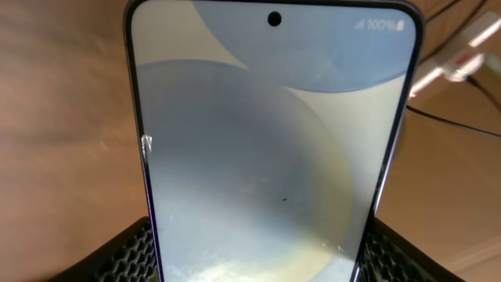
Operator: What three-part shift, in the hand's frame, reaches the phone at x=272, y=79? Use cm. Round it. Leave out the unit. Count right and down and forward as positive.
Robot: (+1, -6, +0)
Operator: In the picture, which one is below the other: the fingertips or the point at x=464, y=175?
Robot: the fingertips
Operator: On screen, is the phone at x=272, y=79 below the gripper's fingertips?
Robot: no
